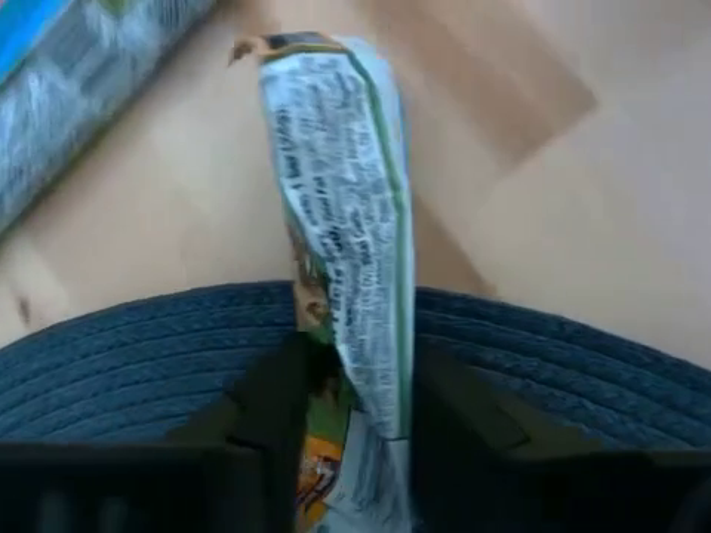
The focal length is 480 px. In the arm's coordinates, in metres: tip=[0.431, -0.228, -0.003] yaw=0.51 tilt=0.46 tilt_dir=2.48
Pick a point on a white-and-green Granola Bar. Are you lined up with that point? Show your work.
White-and-green Granola Bar: pixel (345, 252)
Going straight down, the gripper lands at: (353, 354)
Gap right in the image ≈ 0.001 m
Gap up in the image ≈ 0.020 m
Image right, in the arm's axes = (cos(yaw), sin(yaw)) = (cos(0.51), sin(0.51)) = (0.873, 0.488)
Image up, in the arm's axes = (-sin(yaw), cos(yaw)) = (-0.488, 0.873)
Move = gap right * image right + gap up * image up = 0.001 * (0.873, 0.488) + 0.020 * (-0.488, 0.873) = (-0.009, 0.018) m
Goal = tip + move = (0.431, -0.228) + (-0.009, 0.018) = (0.422, -0.210) m
Distance to move = sqrt((-0.009)^2 + 0.018^2) = 0.02012 m
Lined up (within 0.02 m)? 0.02012 >= 0.02, so no
